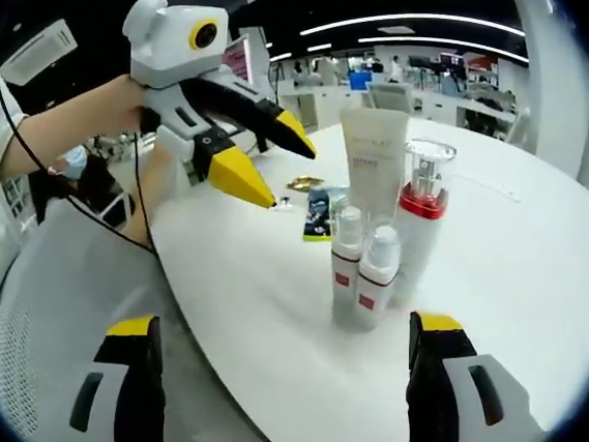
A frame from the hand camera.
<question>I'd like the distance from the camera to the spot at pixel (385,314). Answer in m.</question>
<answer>0.209 meters</answer>
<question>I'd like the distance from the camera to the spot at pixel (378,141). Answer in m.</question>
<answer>0.160 meters</answer>
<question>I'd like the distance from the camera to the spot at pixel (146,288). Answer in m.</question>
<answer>0.289 meters</answer>
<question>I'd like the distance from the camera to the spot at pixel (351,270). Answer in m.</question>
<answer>0.179 meters</answer>
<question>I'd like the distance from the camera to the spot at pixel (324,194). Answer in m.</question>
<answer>0.421 meters</answer>
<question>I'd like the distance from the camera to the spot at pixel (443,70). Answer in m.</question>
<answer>3.179 meters</answer>
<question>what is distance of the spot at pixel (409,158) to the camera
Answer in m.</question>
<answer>0.144 meters</answer>
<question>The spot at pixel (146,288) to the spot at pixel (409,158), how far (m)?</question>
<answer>0.392 meters</answer>
